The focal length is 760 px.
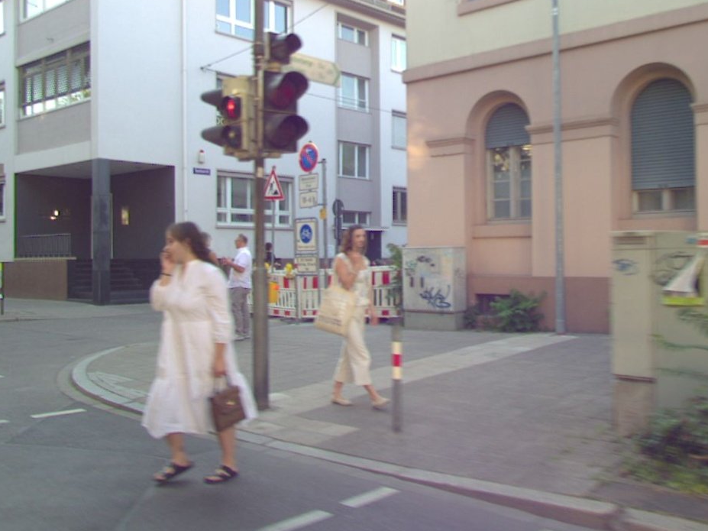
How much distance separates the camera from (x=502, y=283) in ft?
42.4

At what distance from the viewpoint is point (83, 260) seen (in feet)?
87.9

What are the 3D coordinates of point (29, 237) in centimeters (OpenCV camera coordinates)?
(-1068, -89, 2544)

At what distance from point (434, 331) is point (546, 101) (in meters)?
4.17

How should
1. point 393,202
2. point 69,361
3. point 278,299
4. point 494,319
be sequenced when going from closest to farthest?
point 69,361 → point 494,319 → point 278,299 → point 393,202

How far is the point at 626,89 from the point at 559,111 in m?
1.09

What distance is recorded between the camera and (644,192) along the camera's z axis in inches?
449

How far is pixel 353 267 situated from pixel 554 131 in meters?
5.99

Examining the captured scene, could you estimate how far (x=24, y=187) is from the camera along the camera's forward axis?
83.2ft

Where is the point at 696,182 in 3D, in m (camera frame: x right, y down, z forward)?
(5.01, -1.17, 10.97)

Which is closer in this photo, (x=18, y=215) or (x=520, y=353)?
(x=520, y=353)

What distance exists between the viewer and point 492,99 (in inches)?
502

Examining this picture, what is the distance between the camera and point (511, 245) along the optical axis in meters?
12.8

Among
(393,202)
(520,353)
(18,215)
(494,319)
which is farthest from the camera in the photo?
(393,202)

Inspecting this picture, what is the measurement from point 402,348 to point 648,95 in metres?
7.25

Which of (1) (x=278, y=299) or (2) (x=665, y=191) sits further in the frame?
(1) (x=278, y=299)

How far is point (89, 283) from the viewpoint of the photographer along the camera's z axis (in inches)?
952

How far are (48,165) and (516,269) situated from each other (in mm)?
16471

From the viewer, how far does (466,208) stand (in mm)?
13158

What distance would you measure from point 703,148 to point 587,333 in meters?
3.11

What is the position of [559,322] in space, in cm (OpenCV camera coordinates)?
(323, 87, 1189)

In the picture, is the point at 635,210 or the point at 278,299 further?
the point at 278,299

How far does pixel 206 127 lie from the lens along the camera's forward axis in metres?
24.0
